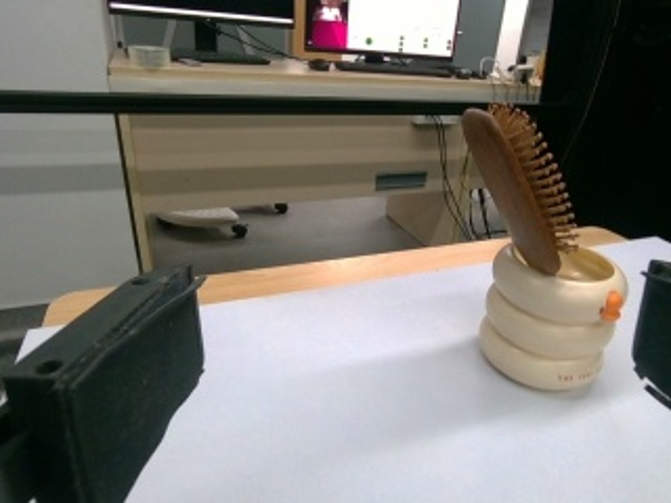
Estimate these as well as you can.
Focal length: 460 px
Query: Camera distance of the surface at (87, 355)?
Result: 6.4 centimeters
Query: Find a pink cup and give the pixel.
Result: not found
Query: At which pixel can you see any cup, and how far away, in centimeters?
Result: (552, 321), 32.8 centimeters
